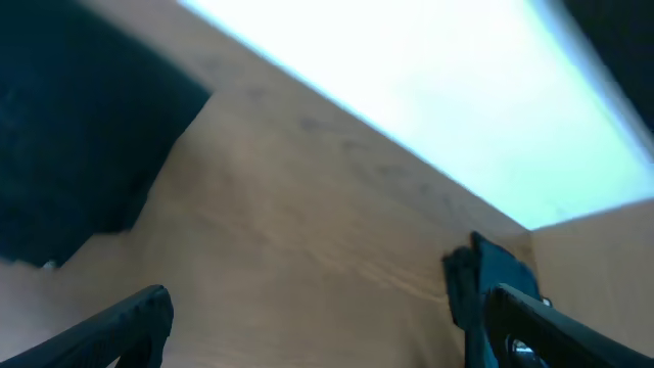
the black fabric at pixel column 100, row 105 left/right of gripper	left
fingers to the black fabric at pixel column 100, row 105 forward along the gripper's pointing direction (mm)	262
